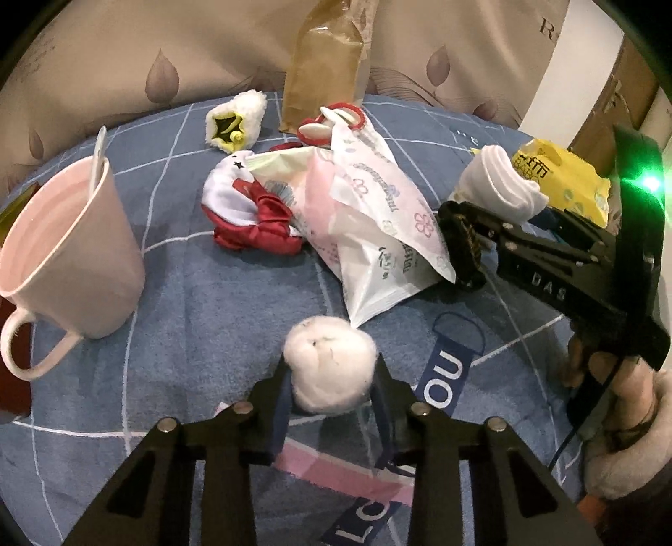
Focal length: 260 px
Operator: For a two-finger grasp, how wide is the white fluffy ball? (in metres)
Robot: 0.037 m.
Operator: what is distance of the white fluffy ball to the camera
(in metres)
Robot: 0.101 m.
